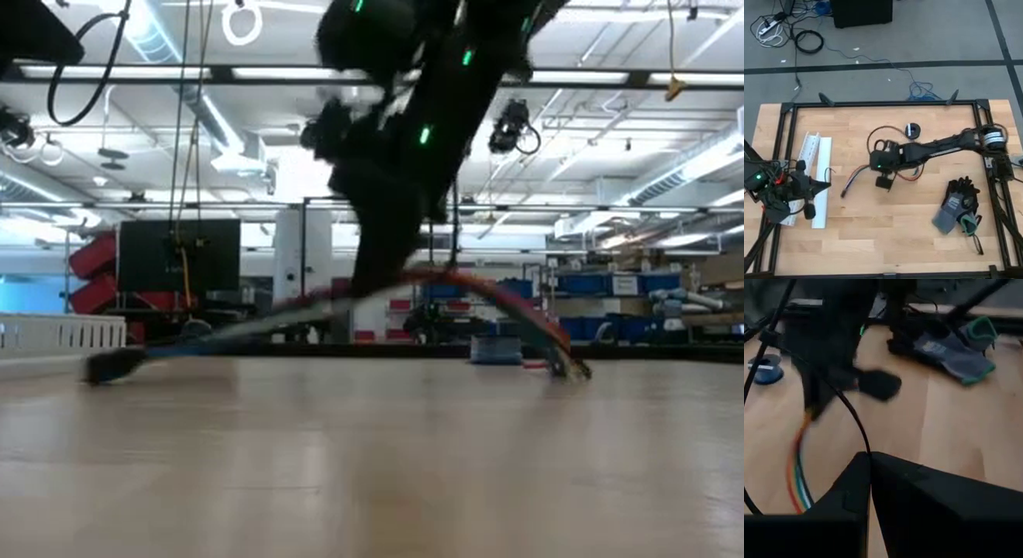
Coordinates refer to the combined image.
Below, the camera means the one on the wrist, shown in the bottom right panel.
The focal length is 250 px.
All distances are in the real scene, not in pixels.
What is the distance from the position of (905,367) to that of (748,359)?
0.363 metres

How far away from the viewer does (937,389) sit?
48.4 centimetres

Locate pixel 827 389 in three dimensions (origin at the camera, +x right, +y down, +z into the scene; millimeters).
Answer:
(-71, -36, 308)

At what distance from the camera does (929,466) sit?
0.350 meters

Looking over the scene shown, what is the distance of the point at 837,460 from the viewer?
348mm

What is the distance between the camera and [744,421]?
399 mm

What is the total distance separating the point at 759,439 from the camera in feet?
1.219

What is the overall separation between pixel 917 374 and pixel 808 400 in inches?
10.64

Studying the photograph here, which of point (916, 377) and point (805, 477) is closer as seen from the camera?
point (805, 477)

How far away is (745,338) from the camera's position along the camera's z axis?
0.619 m

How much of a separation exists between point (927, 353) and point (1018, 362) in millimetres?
195

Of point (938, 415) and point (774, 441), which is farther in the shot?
point (938, 415)

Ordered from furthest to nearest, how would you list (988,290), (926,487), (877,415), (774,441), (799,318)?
(988,290) → (877,415) → (774,441) → (799,318) → (926,487)

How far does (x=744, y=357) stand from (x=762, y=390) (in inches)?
6.46

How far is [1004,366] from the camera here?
0.554m

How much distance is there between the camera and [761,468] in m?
0.331

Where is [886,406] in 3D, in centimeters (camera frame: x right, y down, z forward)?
(0.4, -2.1, 44.2)
